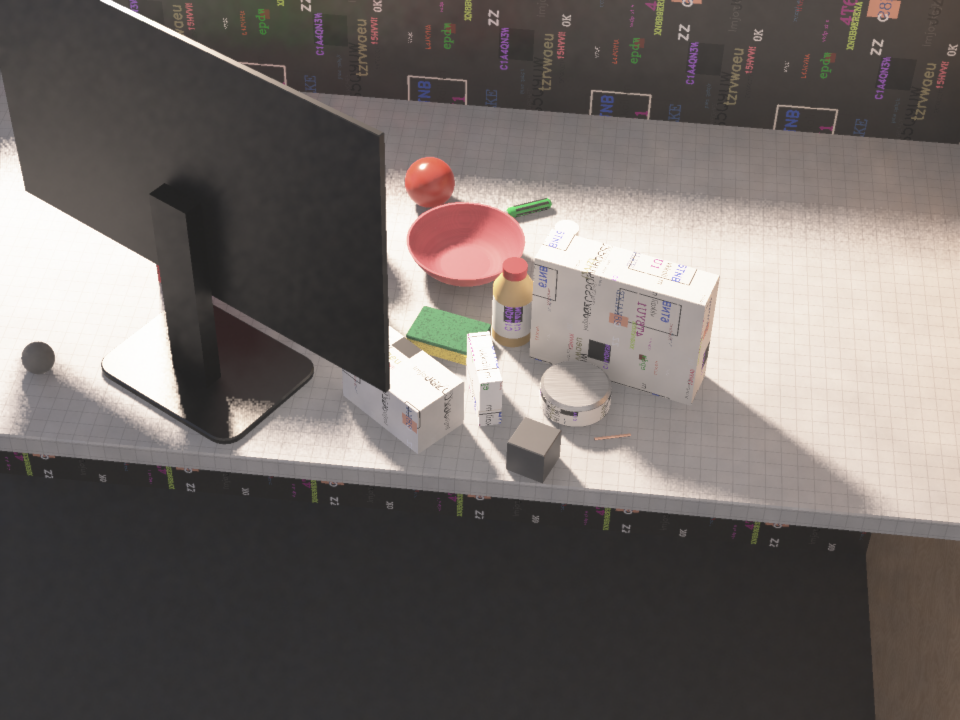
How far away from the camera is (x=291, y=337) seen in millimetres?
2012

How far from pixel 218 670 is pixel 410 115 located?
1004 mm

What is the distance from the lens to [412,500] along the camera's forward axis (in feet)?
10.448

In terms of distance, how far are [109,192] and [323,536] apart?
120.8 cm

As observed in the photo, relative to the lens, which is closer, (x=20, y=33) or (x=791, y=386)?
(x=20, y=33)

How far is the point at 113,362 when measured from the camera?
216.9 centimetres

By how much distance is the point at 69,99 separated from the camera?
201.5 centimetres

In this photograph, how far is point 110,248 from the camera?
233.4cm

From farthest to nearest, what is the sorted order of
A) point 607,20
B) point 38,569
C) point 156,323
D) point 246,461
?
point 38,569
point 607,20
point 156,323
point 246,461

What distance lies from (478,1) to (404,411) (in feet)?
2.227

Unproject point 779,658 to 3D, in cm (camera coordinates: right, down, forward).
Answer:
(49.9, 49.8, 299.2)

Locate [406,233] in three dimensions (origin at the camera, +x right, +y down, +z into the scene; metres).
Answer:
(-0.097, -0.167, 2.366)

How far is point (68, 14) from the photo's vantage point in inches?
75.59

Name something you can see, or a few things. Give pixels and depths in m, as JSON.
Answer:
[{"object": "box", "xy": [484, 378], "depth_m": 2.073}]

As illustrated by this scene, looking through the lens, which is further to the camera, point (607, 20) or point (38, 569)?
point (38, 569)

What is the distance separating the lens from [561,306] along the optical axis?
6.965 ft

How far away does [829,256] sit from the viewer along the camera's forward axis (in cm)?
234.9

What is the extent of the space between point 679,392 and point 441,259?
0.381 meters
